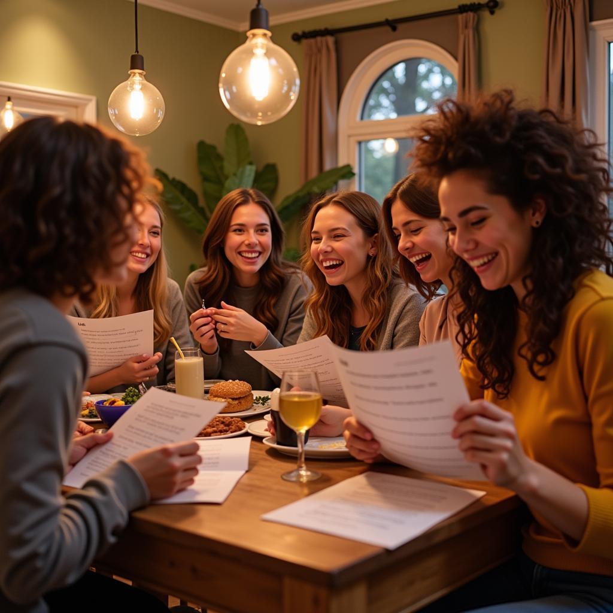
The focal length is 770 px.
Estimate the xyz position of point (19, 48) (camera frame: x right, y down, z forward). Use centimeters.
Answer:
(-188, -169, 503)

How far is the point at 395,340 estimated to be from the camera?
2.45m

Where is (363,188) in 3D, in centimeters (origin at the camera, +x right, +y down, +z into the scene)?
(46, -95, 620)

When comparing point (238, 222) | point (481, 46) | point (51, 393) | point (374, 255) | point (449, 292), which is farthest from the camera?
point (481, 46)

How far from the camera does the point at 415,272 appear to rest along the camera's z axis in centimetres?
241

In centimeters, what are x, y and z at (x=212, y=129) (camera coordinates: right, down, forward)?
(-80, -151, 652)

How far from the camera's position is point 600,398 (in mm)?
1369

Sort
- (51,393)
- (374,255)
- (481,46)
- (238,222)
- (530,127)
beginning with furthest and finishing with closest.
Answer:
(481,46) > (238,222) > (374,255) > (530,127) > (51,393)

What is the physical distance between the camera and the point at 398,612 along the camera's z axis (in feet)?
4.02

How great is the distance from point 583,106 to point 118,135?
4097 mm

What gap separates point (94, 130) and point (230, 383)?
1112mm

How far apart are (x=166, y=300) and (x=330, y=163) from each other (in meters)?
3.29

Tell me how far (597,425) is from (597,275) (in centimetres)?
30

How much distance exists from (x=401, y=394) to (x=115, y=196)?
0.58m

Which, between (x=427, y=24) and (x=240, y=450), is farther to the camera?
(x=427, y=24)

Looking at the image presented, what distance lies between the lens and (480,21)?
209 inches

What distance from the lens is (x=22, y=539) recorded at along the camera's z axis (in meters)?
1.09

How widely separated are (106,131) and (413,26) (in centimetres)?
479

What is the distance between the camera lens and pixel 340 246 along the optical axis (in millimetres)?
2615

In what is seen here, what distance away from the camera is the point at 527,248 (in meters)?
1.51

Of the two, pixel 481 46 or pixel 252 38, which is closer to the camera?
pixel 252 38

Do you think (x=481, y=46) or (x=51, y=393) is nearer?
(x=51, y=393)

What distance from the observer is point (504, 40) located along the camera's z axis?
17.1 ft
